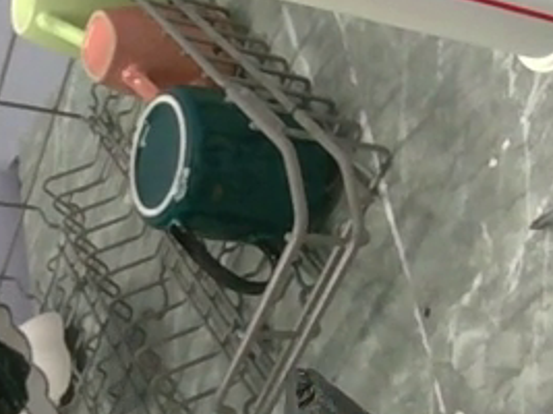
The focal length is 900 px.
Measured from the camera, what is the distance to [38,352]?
78.3cm

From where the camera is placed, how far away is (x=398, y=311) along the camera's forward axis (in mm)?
482

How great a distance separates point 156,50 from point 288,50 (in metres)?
0.08

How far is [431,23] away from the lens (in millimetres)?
324

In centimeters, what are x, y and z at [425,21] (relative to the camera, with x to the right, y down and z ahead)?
(4.9, -6.2, 32.1)

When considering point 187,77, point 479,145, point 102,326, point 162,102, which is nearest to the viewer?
point 479,145

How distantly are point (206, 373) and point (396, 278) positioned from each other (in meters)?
0.20

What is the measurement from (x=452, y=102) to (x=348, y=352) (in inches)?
5.75

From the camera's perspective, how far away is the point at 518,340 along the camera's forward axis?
1.378 feet

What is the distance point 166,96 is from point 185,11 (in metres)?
0.10

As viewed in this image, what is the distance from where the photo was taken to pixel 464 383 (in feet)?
1.45

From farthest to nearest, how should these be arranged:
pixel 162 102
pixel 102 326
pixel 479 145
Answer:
pixel 102 326 → pixel 162 102 → pixel 479 145

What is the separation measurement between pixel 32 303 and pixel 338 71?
1.595 ft

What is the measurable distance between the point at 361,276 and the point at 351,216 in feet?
0.11

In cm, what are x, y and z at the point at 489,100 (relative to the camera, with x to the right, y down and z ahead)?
(9.8, -4.9, 44.9)

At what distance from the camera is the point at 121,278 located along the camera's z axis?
0.74 meters

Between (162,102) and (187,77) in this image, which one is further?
(187,77)

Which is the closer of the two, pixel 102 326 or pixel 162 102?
pixel 162 102

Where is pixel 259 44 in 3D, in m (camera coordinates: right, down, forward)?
(-0.013, -0.106, 0.605)

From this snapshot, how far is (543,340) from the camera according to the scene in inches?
16.12

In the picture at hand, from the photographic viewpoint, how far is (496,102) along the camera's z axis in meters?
0.45

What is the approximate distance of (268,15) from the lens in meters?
0.60
